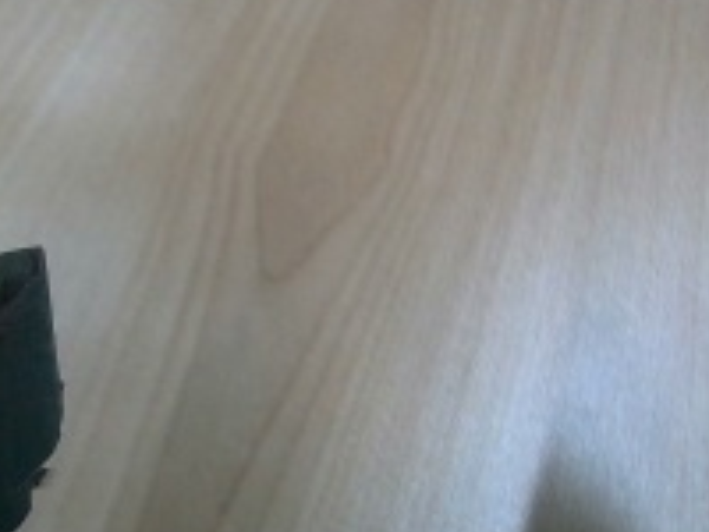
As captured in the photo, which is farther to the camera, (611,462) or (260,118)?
(260,118)

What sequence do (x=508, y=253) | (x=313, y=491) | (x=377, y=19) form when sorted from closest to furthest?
(x=313, y=491), (x=508, y=253), (x=377, y=19)

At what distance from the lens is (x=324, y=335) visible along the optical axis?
12.9cm

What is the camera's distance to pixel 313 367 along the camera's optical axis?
0.126 metres

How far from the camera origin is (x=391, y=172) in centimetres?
14.6

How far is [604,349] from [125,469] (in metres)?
0.081

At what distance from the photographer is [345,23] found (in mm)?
164

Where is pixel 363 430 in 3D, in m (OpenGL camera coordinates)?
(0.001, -0.026, -0.122)

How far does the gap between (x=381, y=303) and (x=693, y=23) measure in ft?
0.338

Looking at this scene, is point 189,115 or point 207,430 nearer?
point 207,430

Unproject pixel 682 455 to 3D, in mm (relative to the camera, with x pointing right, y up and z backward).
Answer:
(53, -31, -125)

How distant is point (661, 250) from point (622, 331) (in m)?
0.020

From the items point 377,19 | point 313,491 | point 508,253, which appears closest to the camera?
point 313,491

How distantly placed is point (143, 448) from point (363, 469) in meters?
0.034

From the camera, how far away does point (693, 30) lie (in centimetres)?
17.2

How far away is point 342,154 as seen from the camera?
0.483 feet

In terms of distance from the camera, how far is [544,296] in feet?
0.448

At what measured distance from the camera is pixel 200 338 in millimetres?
126

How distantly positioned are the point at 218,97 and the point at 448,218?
2.01 inches

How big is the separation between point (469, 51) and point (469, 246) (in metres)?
0.048

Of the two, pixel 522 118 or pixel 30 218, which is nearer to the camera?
pixel 30 218

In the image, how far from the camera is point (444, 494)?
11.8 cm

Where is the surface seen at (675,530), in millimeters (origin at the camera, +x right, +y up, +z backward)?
(49, -41, -119)
